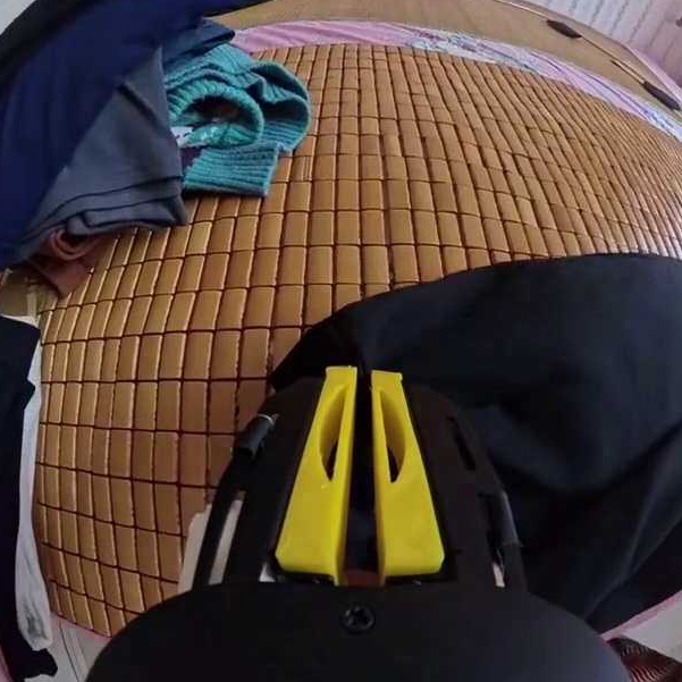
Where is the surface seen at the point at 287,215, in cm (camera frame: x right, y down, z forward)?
(-6.0, -13.9, 34.0)

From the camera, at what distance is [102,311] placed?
31.1 centimetres

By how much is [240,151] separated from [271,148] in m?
0.044

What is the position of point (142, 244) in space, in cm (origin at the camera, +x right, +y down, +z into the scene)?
(-24.2, -11.9, 34.2)

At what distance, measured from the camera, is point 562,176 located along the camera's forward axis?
37.6 centimetres

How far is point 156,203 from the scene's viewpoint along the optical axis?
293 mm

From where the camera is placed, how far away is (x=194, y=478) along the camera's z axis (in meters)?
0.250

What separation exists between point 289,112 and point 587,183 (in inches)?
17.87

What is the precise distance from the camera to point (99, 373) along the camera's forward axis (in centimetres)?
28.9

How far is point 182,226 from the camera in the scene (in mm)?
327

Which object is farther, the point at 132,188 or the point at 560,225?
the point at 560,225

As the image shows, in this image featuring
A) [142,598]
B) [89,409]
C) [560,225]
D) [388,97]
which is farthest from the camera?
[388,97]

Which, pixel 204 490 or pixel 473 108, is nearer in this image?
pixel 204 490

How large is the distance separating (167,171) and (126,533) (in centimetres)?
35.0

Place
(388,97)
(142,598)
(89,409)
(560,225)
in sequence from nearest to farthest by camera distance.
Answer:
(142,598)
(89,409)
(560,225)
(388,97)

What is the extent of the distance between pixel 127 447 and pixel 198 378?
102mm

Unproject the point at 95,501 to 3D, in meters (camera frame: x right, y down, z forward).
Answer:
(-0.254, 0.154, 0.245)

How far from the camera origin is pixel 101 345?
0.298 meters

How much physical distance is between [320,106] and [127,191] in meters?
0.310

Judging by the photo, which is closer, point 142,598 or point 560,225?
point 142,598

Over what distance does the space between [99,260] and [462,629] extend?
1.557 feet

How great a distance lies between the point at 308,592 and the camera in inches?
1.87

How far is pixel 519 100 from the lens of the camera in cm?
45.3
